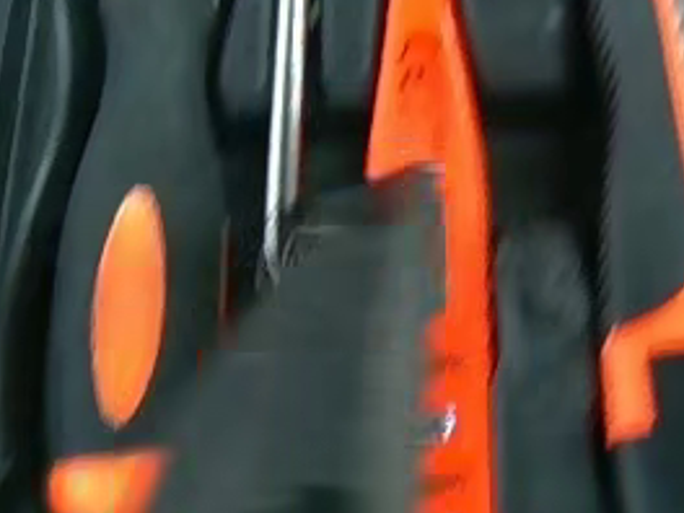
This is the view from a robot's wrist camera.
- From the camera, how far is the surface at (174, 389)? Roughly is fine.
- approx. 14 centimeters
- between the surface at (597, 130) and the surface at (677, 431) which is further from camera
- the surface at (597, 130)
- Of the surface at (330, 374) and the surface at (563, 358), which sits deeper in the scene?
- the surface at (563, 358)
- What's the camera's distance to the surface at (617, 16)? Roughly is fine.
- approx. 14 centimeters
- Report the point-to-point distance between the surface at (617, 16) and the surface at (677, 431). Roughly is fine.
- approx. 6 centimeters
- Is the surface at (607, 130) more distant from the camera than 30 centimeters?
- nope
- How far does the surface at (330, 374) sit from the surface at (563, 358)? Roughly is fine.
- approx. 7 centimeters
